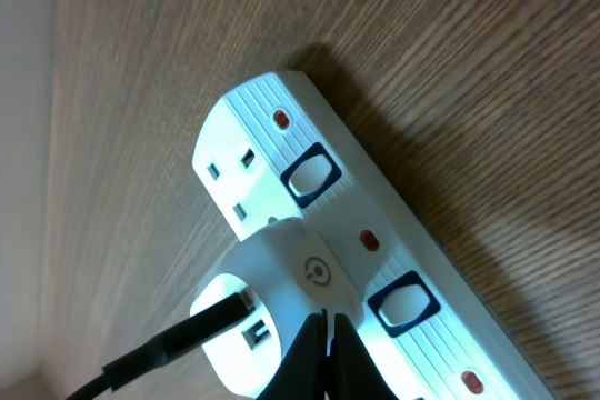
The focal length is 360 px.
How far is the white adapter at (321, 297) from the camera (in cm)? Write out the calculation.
Real span ≈ 9.0 cm
Endpoints: (218, 377), (419, 222)
Span in pixels = √((419 − 218)² + (377 − 222)²) = 254 px
Distance = focal length × real span / span in pixels = 360 × 9.0 / 254 = 12.8 cm
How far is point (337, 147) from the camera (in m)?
0.126
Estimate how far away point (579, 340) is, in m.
0.108
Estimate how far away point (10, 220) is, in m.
0.442
